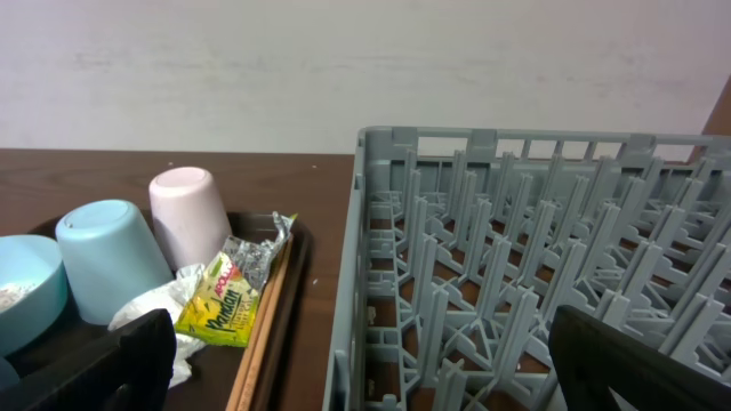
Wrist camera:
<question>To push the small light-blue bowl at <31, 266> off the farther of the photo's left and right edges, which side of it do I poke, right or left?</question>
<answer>left</answer>
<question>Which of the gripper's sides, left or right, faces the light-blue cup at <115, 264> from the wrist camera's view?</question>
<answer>left</answer>
